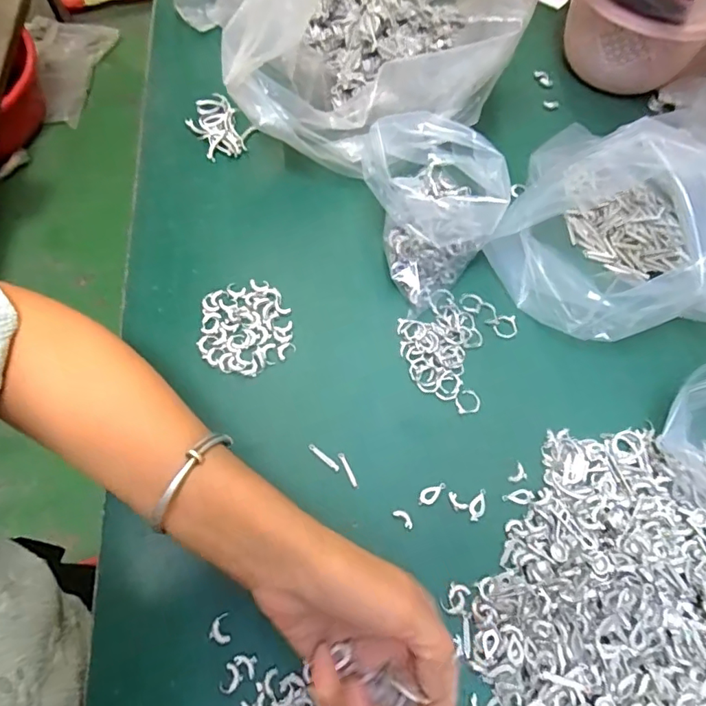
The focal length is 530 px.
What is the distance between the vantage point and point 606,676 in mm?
293

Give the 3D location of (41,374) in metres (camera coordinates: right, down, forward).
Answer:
(-0.163, 0.011, 0.275)

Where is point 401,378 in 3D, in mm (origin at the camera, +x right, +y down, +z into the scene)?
(34, 18, 374)

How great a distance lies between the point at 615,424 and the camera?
0.37 meters

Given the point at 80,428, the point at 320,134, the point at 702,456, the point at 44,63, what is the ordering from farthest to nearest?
1. the point at 44,63
2. the point at 320,134
3. the point at 702,456
4. the point at 80,428

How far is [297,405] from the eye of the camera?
0.36m

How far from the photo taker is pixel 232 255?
0.41m

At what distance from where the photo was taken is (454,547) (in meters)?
0.33

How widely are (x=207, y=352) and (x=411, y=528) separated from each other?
0.605 ft

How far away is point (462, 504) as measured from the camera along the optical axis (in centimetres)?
34.1

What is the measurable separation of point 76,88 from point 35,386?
1.42 meters

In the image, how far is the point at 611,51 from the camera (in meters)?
0.45

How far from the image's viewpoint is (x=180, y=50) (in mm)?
494

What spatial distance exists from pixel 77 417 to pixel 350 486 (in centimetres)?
16.8

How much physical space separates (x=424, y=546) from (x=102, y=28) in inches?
66.42

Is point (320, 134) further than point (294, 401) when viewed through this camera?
Yes

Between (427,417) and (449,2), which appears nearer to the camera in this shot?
(427,417)

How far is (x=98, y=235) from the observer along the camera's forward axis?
1294mm

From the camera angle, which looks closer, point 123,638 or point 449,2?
point 123,638

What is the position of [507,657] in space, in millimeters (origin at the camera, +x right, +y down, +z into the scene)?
(89, 176, 303)

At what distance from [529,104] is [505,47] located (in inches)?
5.11

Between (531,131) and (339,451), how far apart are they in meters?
0.34

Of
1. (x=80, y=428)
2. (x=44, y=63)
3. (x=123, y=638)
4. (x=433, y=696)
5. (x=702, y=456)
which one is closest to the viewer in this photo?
(x=433, y=696)
